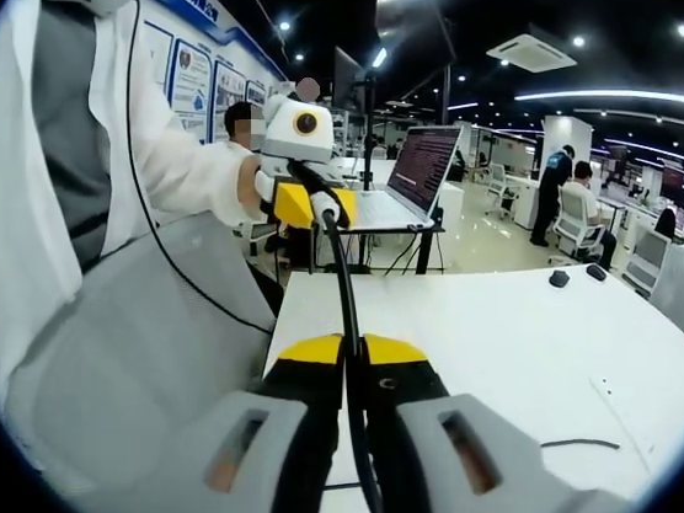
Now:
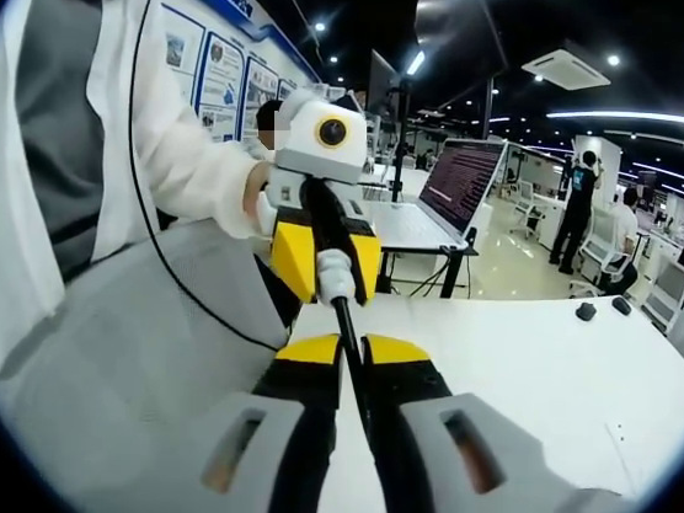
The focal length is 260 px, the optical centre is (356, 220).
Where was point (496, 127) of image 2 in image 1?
[465, 113]
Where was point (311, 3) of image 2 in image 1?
[275, 4]
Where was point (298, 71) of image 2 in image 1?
[264, 72]
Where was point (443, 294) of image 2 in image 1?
[418, 272]
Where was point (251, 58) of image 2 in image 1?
[218, 62]
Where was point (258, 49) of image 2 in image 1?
[225, 53]
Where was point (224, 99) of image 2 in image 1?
[194, 104]
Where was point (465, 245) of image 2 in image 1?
[431, 223]
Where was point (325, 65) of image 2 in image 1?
[291, 64]
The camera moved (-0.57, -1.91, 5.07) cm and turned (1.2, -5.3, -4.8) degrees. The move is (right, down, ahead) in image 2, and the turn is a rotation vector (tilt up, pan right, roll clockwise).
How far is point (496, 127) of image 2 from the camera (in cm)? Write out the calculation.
Same point in image 1: (465, 113)
Lens distortion: too large to triangulate
Depth by eye ≈ 505.0 cm
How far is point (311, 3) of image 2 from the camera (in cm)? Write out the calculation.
Same point in image 1: (275, 4)
Lens distortion: too large to triangulate
Depth by eye ≈ 243.9 cm
